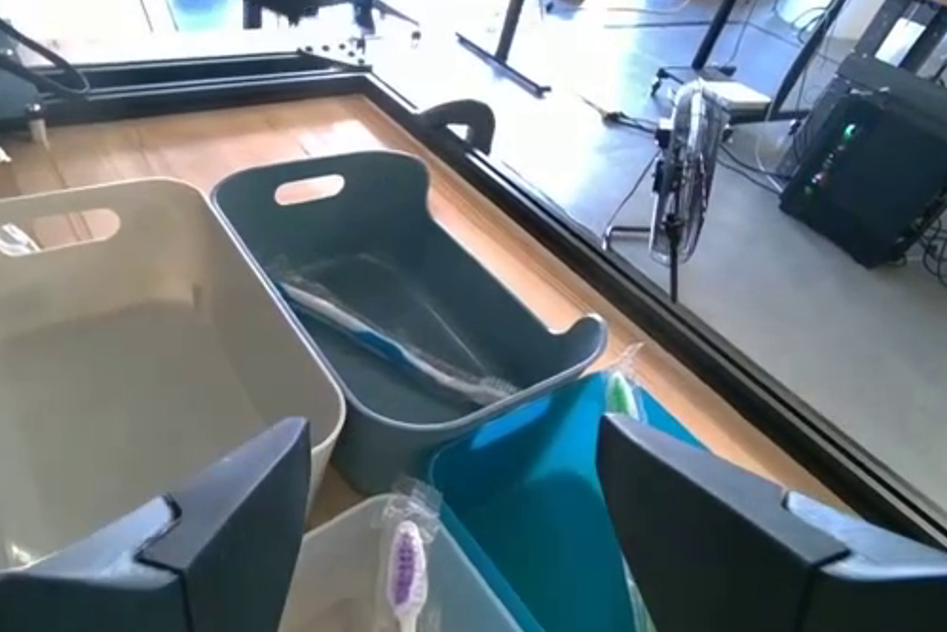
What's the spacing between the jaw tips and the grey-blue bin @ (359, 240)? Give it in m.
=> 0.321 m
What's the spacing between the jaw tips and the toothbrush @ (408, 562)? Give it in m.
=> 0.117 m
